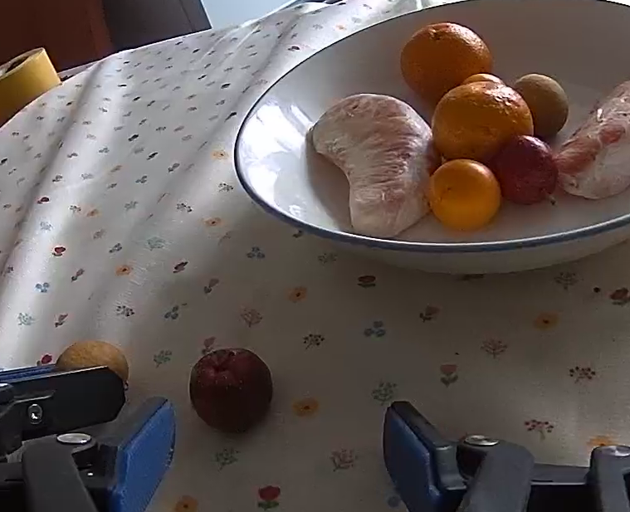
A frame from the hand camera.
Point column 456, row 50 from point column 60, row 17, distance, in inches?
Roughly 39.2 in.

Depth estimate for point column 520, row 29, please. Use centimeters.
Roughly 28.9 cm.

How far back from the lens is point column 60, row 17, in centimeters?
Roughly 103.0 cm.

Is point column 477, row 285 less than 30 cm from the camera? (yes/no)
Yes.

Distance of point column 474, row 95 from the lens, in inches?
Roughly 8.7 in.

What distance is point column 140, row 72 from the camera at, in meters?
Roughly 0.515 m.

